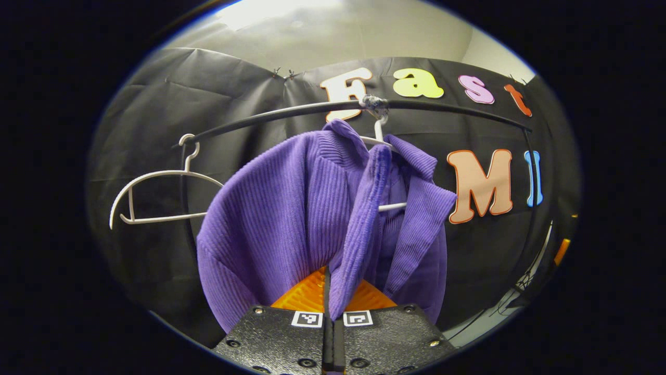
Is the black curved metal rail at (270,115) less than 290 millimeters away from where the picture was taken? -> yes
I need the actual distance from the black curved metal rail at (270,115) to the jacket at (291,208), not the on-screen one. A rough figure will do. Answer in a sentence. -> The real-world distance between the black curved metal rail at (270,115) and the jacket at (291,208) is approximately 186 millimeters.
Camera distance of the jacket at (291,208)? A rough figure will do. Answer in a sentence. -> The jacket at (291,208) has a depth from the camera of 124 millimeters.
